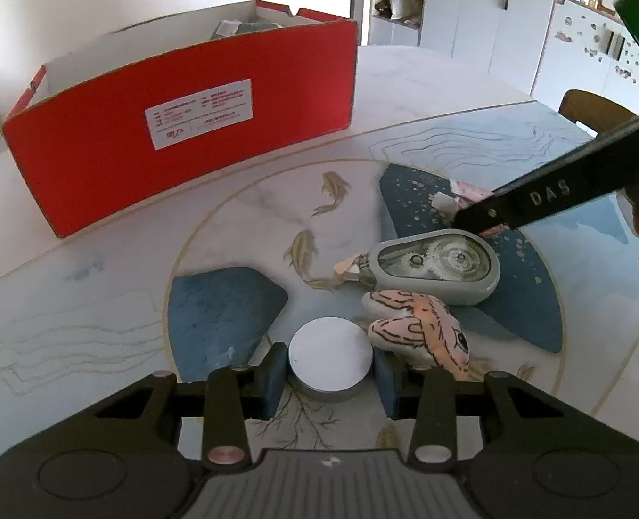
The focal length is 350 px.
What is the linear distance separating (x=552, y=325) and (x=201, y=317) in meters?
0.205

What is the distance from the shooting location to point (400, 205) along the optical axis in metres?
0.246

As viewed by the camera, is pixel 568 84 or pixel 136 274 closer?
pixel 136 274

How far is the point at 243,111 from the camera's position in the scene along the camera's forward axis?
0.812ft

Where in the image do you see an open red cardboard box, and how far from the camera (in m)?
[183, 132], 0.232 m

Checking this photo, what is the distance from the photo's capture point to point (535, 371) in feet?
0.522

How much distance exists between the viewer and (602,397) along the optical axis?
5.63 inches

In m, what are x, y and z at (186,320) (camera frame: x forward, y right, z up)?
(0.182, -0.073, -0.033)

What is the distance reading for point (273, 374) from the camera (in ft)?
0.382

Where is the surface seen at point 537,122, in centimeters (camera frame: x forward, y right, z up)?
(36.9, 28.1, 18.0)

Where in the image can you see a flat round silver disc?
(331, 353)

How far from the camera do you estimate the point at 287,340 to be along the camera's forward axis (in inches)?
6.91

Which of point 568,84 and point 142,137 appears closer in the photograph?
point 142,137

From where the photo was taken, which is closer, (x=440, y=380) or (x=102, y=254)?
(x=440, y=380)

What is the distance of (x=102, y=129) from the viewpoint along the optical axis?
19.2 centimetres

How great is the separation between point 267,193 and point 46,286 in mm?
179

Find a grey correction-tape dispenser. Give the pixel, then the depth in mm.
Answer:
(437,269), 188 mm

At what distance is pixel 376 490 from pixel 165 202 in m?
0.250

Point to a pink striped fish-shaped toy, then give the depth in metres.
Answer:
[421, 330], 0.132 metres

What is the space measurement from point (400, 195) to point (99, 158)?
219 mm

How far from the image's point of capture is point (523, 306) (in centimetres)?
18.7
